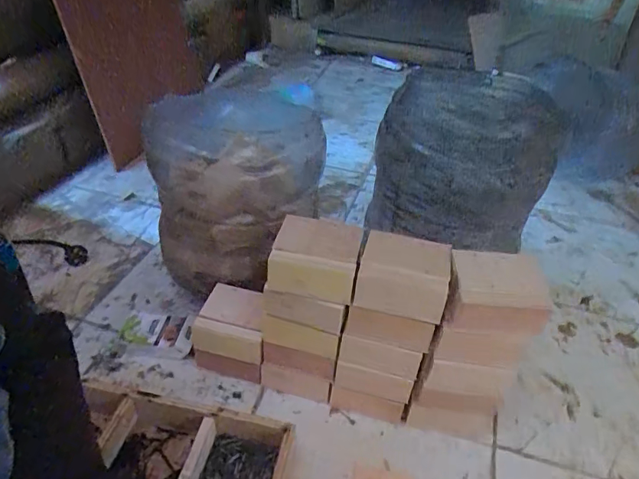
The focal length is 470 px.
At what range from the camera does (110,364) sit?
645 mm

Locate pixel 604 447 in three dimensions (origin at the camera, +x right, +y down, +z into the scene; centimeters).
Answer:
(36.0, 26.2, 58.7)

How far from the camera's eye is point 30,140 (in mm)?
919

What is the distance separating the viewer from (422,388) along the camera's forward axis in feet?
1.81

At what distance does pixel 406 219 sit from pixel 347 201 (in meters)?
0.34

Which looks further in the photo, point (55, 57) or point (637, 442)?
point (55, 57)

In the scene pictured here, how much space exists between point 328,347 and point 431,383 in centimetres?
12.7

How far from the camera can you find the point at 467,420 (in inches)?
22.30

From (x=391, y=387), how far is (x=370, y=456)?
90mm

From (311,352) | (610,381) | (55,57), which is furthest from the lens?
(55,57)

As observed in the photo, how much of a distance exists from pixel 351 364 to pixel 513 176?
0.30 meters

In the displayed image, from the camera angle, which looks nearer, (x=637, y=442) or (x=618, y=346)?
(x=637, y=442)

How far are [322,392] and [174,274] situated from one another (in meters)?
0.28

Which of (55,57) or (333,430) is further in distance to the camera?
(55,57)

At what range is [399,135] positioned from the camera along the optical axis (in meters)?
0.63

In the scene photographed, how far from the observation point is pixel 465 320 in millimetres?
485

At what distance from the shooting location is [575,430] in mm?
605

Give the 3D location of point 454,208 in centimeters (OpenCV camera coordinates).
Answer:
(17.4, -4.0, 60.7)

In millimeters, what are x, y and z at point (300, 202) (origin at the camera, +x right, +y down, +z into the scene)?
(-25, -49, 624)

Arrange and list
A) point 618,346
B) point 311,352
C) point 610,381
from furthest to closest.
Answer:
point 618,346
point 610,381
point 311,352

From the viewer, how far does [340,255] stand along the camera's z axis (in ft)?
1.62

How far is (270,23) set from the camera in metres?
2.04

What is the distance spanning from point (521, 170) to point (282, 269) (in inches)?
12.22
